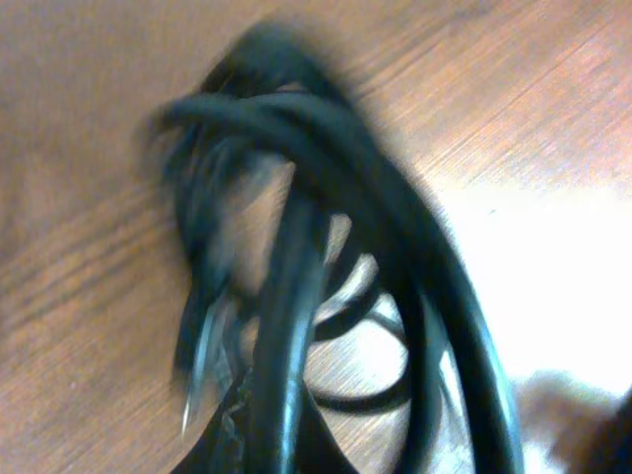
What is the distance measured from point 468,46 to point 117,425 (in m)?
0.377

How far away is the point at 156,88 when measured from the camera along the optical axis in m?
0.265

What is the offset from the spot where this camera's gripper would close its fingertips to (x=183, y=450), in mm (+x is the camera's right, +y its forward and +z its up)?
(-64, 136, -85)

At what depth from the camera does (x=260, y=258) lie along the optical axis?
266mm

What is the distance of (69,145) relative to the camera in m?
0.240

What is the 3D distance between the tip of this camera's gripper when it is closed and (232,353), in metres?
0.159

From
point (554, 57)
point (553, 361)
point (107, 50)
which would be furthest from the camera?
point (554, 57)

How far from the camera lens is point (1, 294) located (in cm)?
21.4

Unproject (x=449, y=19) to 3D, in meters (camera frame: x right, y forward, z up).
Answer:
(0.110, 0.364, 0.181)

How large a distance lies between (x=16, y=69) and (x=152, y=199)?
11.2 centimetres

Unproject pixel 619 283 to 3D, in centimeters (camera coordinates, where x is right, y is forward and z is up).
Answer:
(24.9, 37.3, -3.9)

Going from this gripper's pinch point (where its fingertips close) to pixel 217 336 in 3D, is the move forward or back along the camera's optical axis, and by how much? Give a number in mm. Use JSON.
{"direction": "forward", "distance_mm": 151}

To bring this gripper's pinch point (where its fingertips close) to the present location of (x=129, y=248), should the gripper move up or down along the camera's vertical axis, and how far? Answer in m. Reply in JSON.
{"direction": "up", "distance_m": 0.027}

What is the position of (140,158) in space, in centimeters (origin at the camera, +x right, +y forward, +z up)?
(-10.8, 25.3, 4.8)

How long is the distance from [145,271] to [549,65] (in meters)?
0.382

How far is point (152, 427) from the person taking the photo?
0.228m

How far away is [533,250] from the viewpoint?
34.8cm

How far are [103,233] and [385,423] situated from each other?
8.28 inches

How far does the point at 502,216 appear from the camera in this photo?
34.3 cm

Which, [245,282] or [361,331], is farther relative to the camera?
[361,331]

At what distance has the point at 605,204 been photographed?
385mm

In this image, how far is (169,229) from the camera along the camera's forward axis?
0.824ft

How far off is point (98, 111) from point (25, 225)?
81 millimetres

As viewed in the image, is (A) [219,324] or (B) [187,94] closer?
(A) [219,324]

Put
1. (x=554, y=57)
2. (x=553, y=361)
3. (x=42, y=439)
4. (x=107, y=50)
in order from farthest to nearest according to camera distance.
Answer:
(x=554, y=57) → (x=553, y=361) → (x=107, y=50) → (x=42, y=439)

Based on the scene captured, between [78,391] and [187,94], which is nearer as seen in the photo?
[78,391]

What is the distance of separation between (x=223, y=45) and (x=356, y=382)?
0.791 feet
